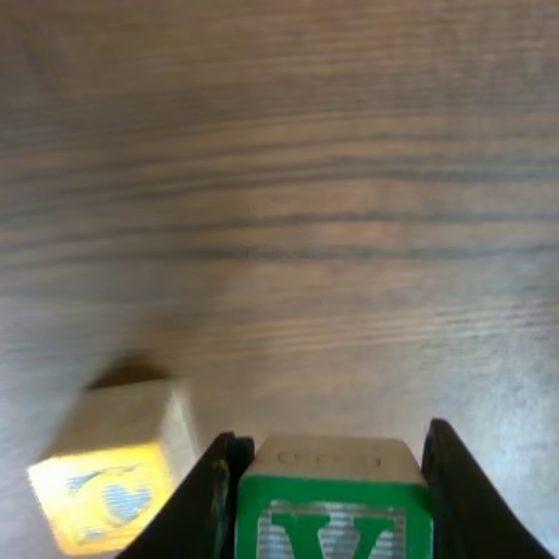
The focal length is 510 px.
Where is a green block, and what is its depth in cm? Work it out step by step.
Pixel: (333, 489)
Endpoints: (238, 497), (429, 497)
Apparent size = 429 - 238 = 191 px
Real size ~ 2.8 cm
Depth = focal length * real size / apparent size = 510 * 2.8 / 191 = 7.5 cm
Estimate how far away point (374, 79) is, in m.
0.12
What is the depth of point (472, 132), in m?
0.13
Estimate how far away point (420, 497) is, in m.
0.07
